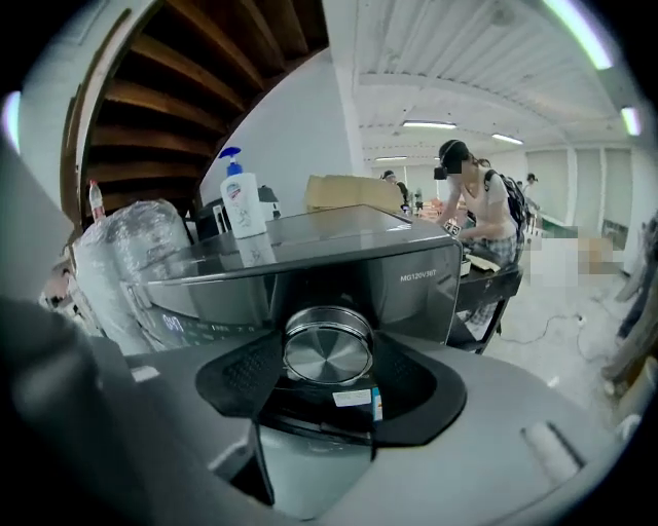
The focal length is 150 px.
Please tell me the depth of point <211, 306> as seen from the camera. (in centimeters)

About 10.7cm.

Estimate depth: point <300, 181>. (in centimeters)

About 142.9cm.

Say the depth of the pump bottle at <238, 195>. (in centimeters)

About 24.2cm.

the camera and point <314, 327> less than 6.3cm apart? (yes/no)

No.

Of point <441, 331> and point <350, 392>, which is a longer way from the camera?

Point <350, 392>.

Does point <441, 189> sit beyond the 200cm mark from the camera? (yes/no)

Yes.

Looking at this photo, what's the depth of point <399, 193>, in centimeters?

About 81.6cm.

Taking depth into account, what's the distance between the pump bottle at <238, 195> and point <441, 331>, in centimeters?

About 33.8cm.

